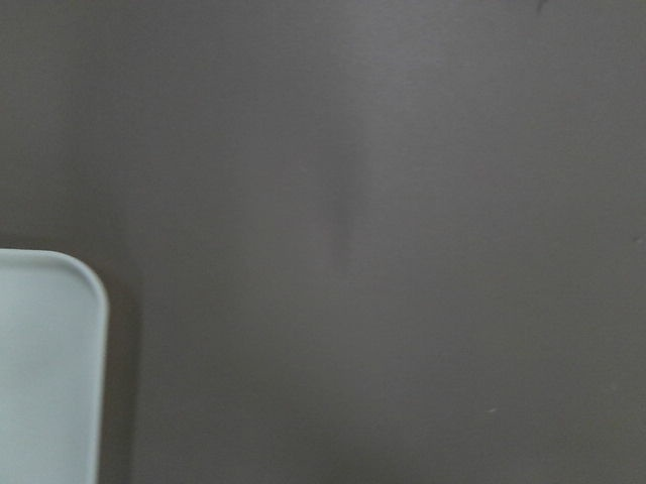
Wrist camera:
Relative to the camera, the spot at pixel (444, 139) sits at a depth of 0.286 m.
By my estimate, the spot at pixel (66, 23) is 0.274 m from the camera.
Straight-line distance, the spot at pixel (260, 410) to the spot at pixel (368, 425): 0.066 m.
The distance from the camera to the spot at pixel (260, 410) is 0.282 m.
In this image, the depth of the spot at pixel (368, 425) is roughly 0.286 m.
From the lens, the spot at pixel (527, 194) is about 0.289 m away.
